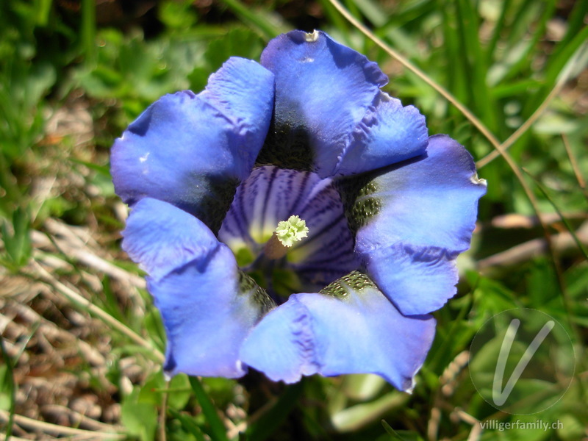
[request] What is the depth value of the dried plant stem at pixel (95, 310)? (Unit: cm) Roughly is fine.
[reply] Approx. 14 cm.
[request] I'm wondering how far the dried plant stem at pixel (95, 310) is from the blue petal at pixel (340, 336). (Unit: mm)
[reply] Approx. 47 mm.
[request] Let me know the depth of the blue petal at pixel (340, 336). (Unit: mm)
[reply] Approx. 103 mm.
